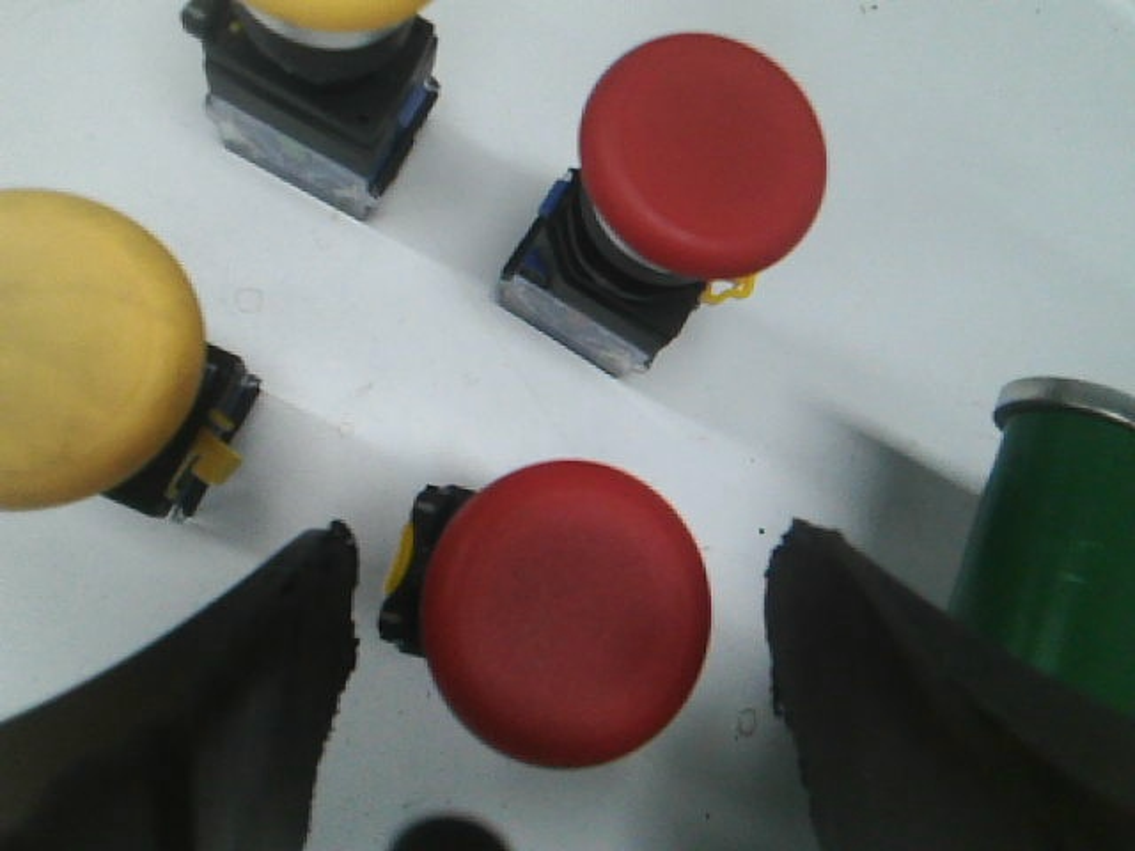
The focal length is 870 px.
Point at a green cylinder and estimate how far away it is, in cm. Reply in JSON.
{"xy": [1056, 515], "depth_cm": 14.2}
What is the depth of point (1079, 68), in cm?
25.2
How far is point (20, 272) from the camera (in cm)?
10.1
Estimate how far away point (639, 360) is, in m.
0.181
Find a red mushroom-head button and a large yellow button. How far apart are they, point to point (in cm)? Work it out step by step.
Red mushroom-head button: pixel (564, 608), depth ≈ 11.1 cm
Large yellow button: pixel (82, 346), depth ≈ 10.2 cm
Offset in the image plane ≈ 6.5 cm
Depth offset = 11.1 - 10.2 = 0.9 cm
Straight-line distance = √(offset in the image plane² + depth offset²) = √(6.5² + 0.9²) = 6.6 cm
